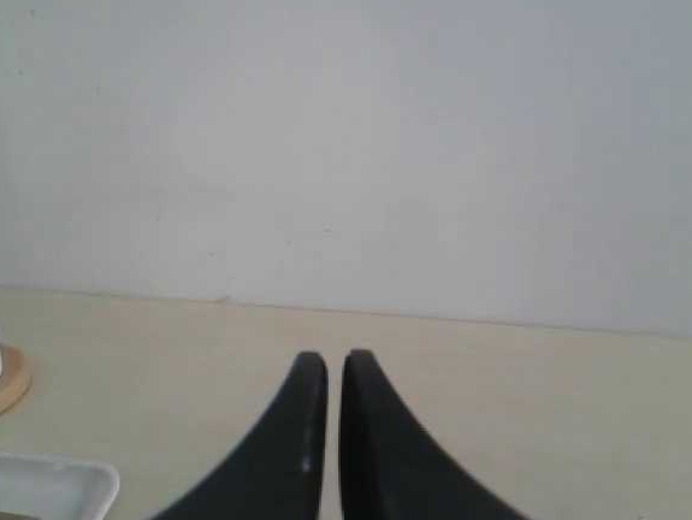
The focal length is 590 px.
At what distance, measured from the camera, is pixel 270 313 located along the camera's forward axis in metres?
0.738

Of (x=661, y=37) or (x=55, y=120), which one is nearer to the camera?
(x=661, y=37)

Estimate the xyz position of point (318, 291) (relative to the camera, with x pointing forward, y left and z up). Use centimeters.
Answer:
(73.1, 3.4, -3.9)

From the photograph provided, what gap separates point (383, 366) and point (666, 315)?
1.087 ft

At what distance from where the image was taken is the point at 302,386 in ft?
0.325

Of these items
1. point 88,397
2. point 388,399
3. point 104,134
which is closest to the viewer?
point 388,399

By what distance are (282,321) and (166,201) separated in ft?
0.658

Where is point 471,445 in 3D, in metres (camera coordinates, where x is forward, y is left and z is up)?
(0.520, -0.107, -0.159)

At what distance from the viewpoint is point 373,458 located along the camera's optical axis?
80 millimetres

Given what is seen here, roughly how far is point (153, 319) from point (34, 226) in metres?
0.199

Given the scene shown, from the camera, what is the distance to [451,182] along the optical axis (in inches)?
25.77

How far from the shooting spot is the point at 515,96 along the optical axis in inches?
24.03

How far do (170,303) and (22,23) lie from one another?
361mm

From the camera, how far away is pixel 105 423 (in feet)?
1.758

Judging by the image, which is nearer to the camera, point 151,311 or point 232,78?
point 232,78

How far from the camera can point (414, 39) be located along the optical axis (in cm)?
60.1

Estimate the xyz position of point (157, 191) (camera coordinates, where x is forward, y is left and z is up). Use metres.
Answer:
(0.706, 0.226, 0.081)

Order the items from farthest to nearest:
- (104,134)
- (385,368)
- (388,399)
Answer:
(104,134) > (385,368) > (388,399)

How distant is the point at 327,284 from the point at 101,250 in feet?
0.951

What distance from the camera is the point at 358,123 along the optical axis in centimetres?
64.2

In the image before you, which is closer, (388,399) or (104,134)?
(388,399)

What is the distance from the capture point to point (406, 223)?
2.233 ft

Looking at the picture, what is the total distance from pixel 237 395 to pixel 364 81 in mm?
346
